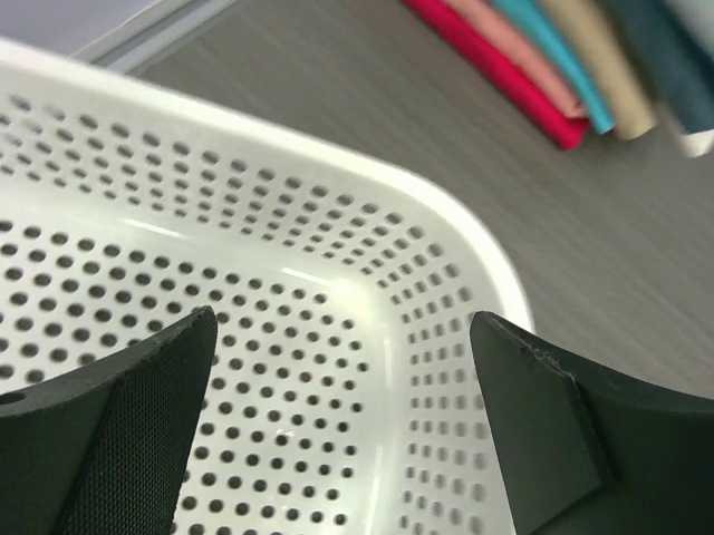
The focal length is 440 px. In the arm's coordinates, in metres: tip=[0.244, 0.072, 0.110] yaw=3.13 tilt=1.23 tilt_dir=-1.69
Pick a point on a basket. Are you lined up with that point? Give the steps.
Basket: pixel (335, 184)
Spot straight below the gripper: (299, 358)
Offset right in the image ≈ -0.002 m
Offset up in the image ≈ 0.060 m
Image right, in the arm's axes = (cos(yaw), sin(yaw)) = (cos(3.13), sin(3.13)) = (-1.000, 0.012)
Image up, in the arm's axes = (-sin(yaw), cos(yaw)) = (-0.012, -1.000)
Move = offset right × image right + offset up × image up = -0.002 × (-1.000, 0.012) + 0.060 × (-0.012, -1.000) = (0.001, -0.060) m
New position = tip + move = (0.244, 0.072) + (0.001, -0.060) = (0.245, 0.012) m
Distance to move = √(0.001² + (-0.060)²) = 0.060 m
Lined up (within 0.02 m)? 0.060 ≥ 0.02, so no
